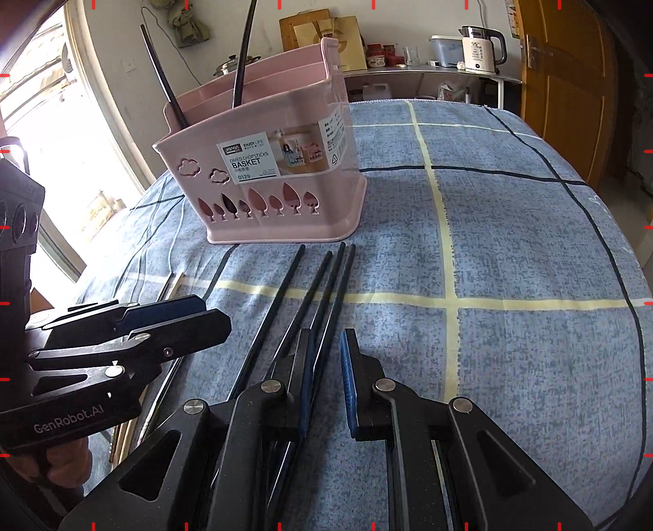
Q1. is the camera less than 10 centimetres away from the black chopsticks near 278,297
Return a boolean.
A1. False

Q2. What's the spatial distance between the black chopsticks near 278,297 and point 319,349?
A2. 4.6 centimetres

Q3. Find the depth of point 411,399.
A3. 6.9 centimetres

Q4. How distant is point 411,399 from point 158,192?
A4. 49.2 centimetres

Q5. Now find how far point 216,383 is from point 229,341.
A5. 2.9 centimetres

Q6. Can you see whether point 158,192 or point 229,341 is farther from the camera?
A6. Point 158,192

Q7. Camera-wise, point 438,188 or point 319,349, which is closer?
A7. Point 319,349

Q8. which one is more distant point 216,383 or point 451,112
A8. Point 451,112

